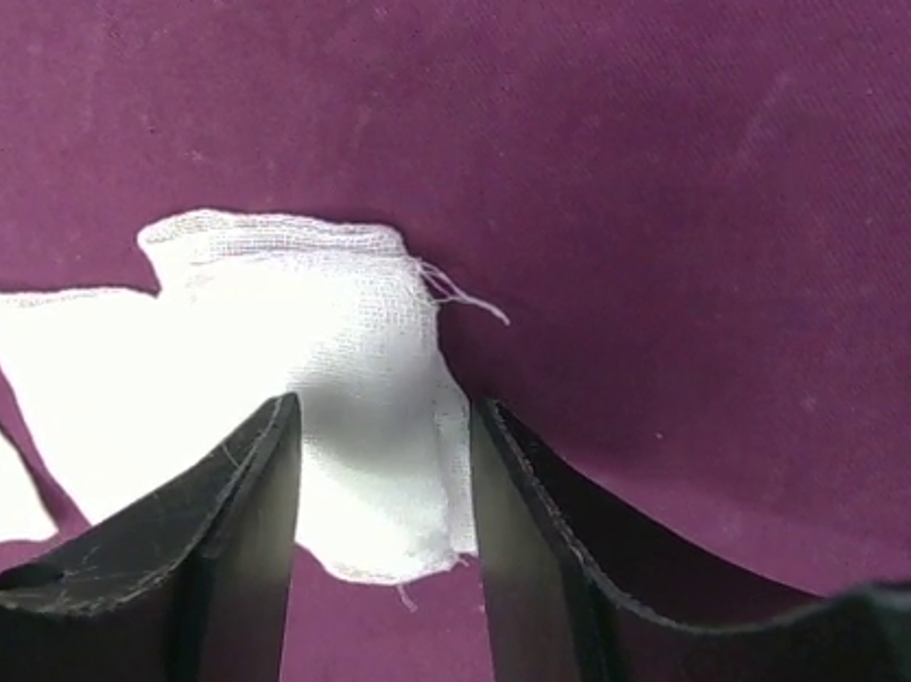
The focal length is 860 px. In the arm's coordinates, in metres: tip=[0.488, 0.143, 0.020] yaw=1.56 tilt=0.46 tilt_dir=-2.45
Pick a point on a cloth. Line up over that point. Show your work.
Cloth: at (658, 38)
Where the gripper would land: (387, 408)
Gap right in the picture: about 0.036 m
Gap up in the picture: about 0.066 m
Picture right, in the arm's axes = (cos(yaw), sin(yaw)) = (cos(1.56), sin(1.56)) = (0.011, 1.000)
Picture up, in the arm's axes = (-sin(yaw), cos(yaw)) = (-1.000, 0.011)
Move = gap right * picture right + gap up * picture up = 0.036 * (0.011, 1.000) + 0.066 * (-1.000, 0.011) = (-0.066, 0.037) m
Target = tip + move = (0.488, 0.143) + (-0.066, 0.037) = (0.422, 0.180) m
Distance to move = sqrt((-0.066)^2 + 0.037^2) = 0.076 m
Lined up already (within 0.02 m)? 0.076 >= 0.02, so no
